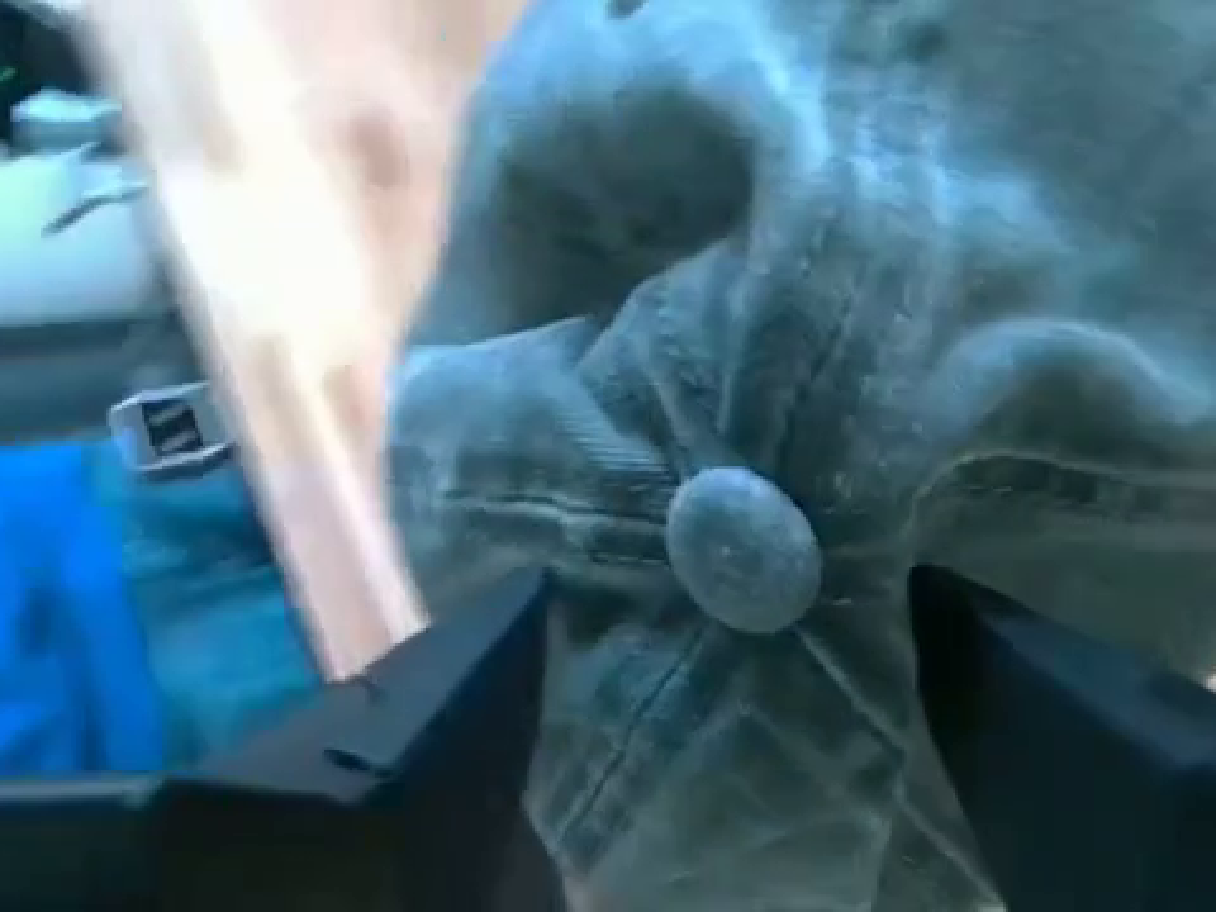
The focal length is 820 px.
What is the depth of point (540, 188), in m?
0.110
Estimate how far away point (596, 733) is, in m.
0.106
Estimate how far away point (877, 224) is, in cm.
9.0
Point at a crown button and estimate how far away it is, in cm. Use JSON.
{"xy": [743, 548], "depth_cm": 9.3}
